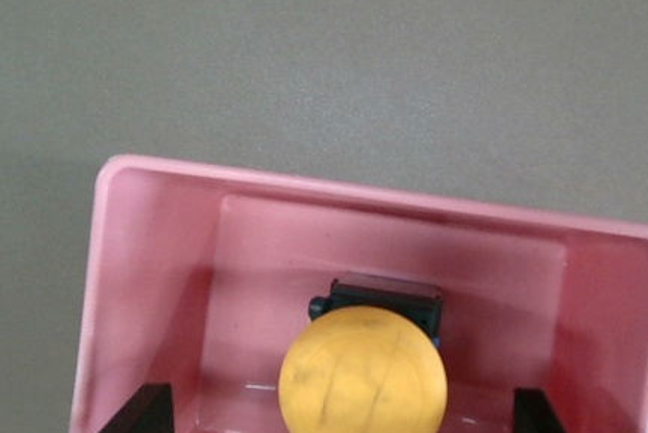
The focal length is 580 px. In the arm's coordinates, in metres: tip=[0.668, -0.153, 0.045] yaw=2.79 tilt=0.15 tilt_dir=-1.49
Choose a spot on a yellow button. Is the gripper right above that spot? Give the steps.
Yellow button: at (361, 375)
Going straight down, the gripper lands at: (348, 402)
Offset right in the picture ≈ 0.007 m
Offset up in the picture ≈ 0.019 m
Picture right, in the arm's axes = (cos(yaw), sin(yaw)) = (cos(2.79), sin(2.79)) = (-0.939, 0.344)
Picture up, in the arm's axes = (-sin(yaw), cos(yaw)) = (-0.344, -0.939)
Move = offset right × picture right + offset up × picture up = 0.007 × (-0.939, 0.344) + 0.019 × (-0.344, -0.939) = (-0.013, -0.015) m
New position = tip + move = (0.668, -0.153) + (-0.013, -0.015) = (0.655, -0.168) m
Length of the move = √((-0.013)² + (-0.015)²) = 0.01985 m
Lined up (within 0.02 m)? 0.01985 < 0.02, so yes
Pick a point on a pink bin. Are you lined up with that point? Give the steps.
Pink bin: at (211, 256)
Going straight down, the gripper lands at: (348, 402)
Offset right in the picture ≈ -0.055 m
Offset up in the picture ≈ 0.037 m
Picture right, in the arm's axes = (cos(yaw), sin(yaw)) = (cos(2.79), sin(2.79)) = (-0.939, 0.344)
Picture up, in the arm's axes = (-sin(yaw), cos(yaw)) = (-0.344, -0.939)
Move = offset right × picture right + offset up × picture up = -0.055 × (-0.939, 0.344) + 0.037 × (-0.344, -0.939) = (0.039, -0.054) m
New position = tip + move = (0.668, -0.153) + (0.039, -0.054) = (0.707, -0.207) m
Length of the move = √(0.039² + (-0.054)²) = 0.067 m
Lined up (within 0.02 m)? 0.067 ≥ 0.02, so no
